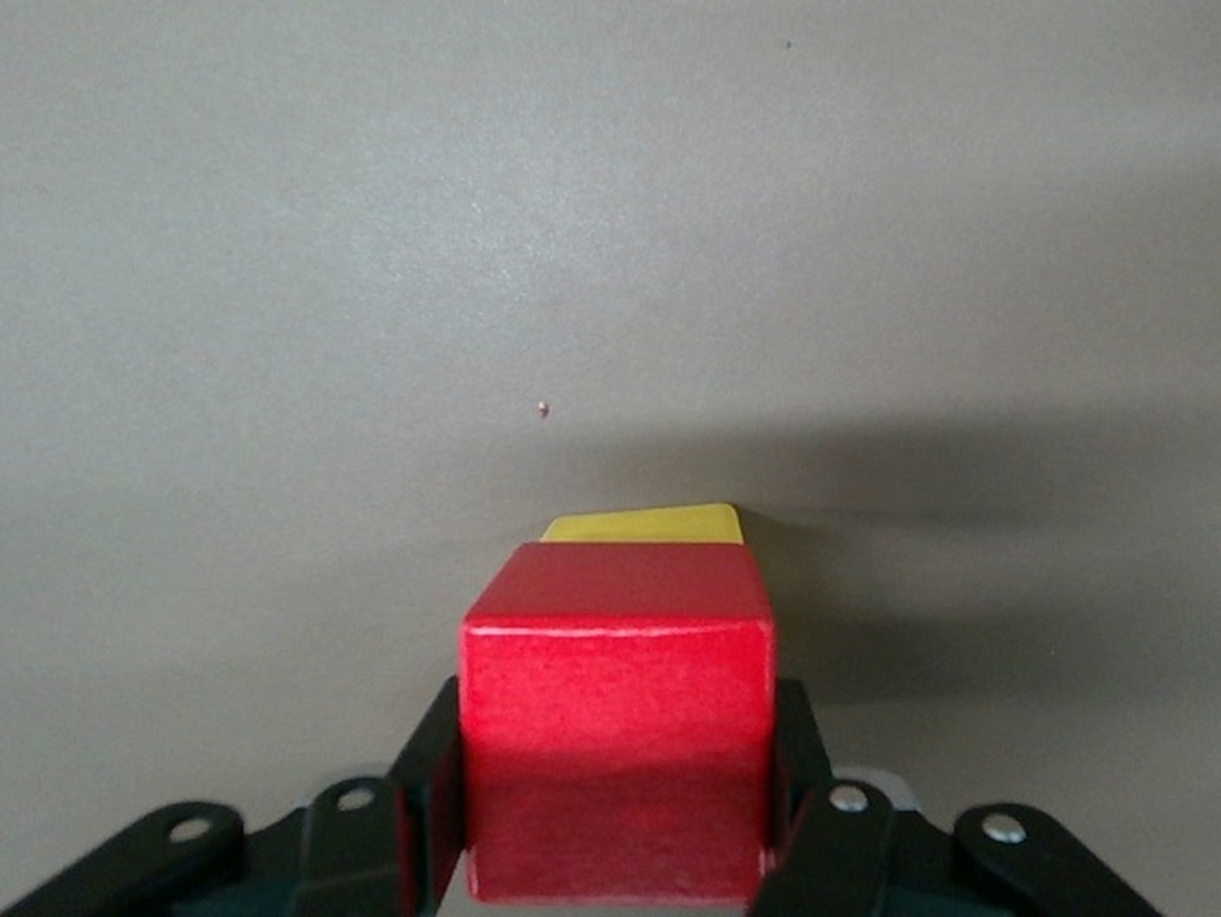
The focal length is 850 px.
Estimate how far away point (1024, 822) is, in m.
0.106
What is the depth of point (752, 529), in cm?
22.9
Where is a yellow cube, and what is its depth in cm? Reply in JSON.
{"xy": [644, 524], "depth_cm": 21.3}
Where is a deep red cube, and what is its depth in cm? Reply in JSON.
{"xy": [618, 689], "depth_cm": 13.6}
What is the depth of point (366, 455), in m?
0.227
